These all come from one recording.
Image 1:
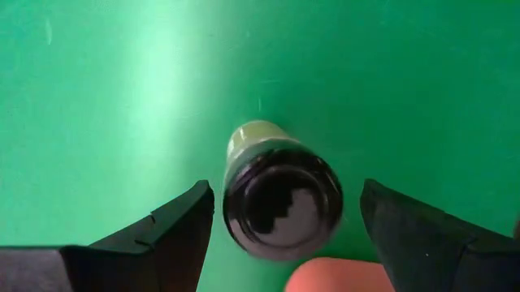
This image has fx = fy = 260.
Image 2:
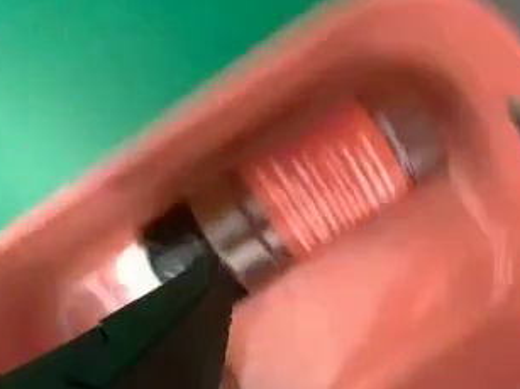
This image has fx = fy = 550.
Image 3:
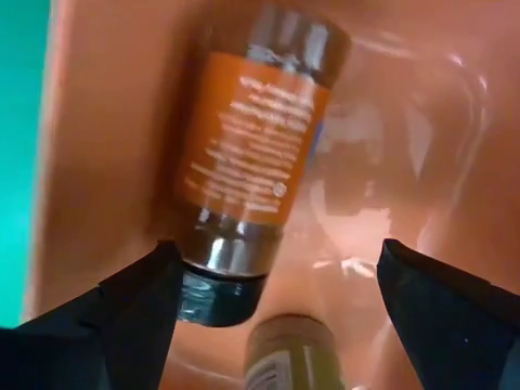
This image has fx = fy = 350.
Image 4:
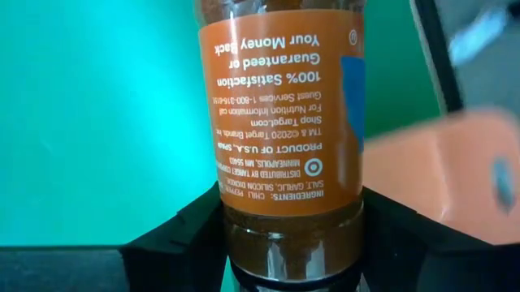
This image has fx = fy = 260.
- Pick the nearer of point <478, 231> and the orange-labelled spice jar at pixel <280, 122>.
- the orange-labelled spice jar at pixel <280, 122>
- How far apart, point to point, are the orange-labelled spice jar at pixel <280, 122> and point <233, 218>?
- 3.1 centimeters
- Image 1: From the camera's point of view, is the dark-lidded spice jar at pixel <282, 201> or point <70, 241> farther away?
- point <70, 241>
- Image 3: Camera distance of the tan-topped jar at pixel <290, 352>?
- 14.6 centimeters
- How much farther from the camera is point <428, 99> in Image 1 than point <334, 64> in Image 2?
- 3.4 centimeters
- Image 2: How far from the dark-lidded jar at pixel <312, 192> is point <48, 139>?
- 11.3 centimeters
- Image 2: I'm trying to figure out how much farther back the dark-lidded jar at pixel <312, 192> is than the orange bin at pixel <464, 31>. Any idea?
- 3.4 centimeters
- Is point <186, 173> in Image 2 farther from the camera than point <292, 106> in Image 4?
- yes
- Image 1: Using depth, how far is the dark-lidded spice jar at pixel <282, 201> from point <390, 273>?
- 4.2 centimeters
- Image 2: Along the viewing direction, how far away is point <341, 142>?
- 19.0 centimeters
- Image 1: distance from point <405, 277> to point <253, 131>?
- 11.3 centimeters
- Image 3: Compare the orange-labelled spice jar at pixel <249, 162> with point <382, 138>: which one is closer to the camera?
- the orange-labelled spice jar at pixel <249, 162>
